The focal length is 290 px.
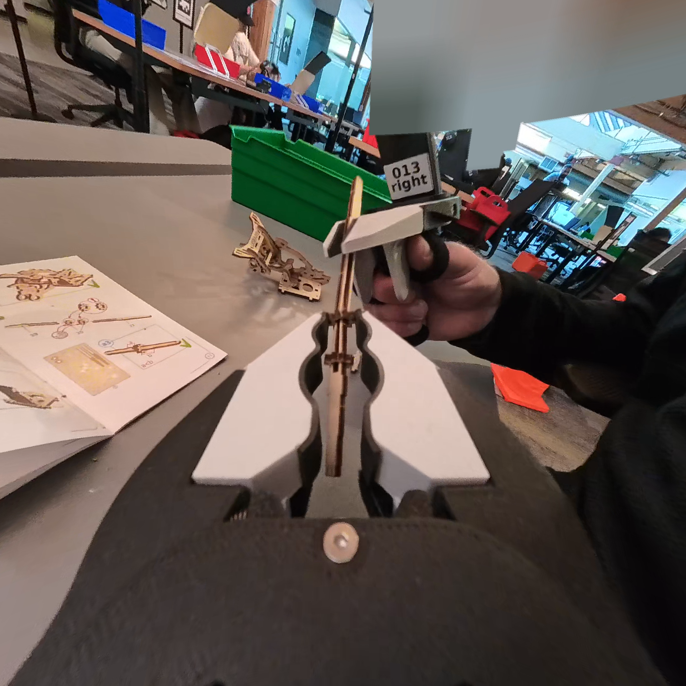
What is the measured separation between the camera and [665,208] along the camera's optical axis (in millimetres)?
4595

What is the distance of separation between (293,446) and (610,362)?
13.86 inches

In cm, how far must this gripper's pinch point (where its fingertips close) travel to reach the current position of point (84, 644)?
13.1

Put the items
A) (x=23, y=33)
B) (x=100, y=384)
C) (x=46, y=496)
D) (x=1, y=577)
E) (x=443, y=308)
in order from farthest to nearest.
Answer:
(x=23, y=33) → (x=443, y=308) → (x=100, y=384) → (x=46, y=496) → (x=1, y=577)

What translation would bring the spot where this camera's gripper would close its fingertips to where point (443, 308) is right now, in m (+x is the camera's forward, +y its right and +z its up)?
(0.108, 0.091, 0.016)

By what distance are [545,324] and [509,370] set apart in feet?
5.52

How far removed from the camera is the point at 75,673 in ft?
0.12

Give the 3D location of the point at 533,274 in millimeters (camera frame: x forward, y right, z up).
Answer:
(4207, 2786, 1005)

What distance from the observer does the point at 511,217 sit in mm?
2260

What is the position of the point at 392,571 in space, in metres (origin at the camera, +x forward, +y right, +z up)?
(0.046, 0.008, -0.036)

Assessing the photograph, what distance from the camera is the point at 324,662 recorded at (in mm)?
38

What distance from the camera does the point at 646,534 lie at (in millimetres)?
160

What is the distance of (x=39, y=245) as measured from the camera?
0.803 ft

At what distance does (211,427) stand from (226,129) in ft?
10.13

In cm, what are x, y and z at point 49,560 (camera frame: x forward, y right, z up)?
(11.7, -11.9, -8.9)

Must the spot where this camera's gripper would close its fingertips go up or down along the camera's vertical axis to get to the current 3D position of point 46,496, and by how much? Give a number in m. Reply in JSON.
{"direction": "down", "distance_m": 0.085}

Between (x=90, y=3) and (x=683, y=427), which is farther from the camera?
(x=90, y=3)

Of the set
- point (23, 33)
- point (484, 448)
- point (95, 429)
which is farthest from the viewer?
point (23, 33)

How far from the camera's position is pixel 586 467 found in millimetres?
241

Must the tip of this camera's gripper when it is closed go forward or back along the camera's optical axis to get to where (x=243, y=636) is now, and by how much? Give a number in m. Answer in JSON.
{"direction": "back", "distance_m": 0.112}

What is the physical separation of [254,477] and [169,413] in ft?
0.48

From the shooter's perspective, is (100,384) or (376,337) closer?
(376,337)

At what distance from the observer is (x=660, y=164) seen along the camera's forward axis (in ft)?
15.90

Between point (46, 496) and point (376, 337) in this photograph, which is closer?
point (376, 337)

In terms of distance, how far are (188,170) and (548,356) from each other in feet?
2.04

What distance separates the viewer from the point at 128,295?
0.780 ft

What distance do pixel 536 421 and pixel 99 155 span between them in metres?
1.96
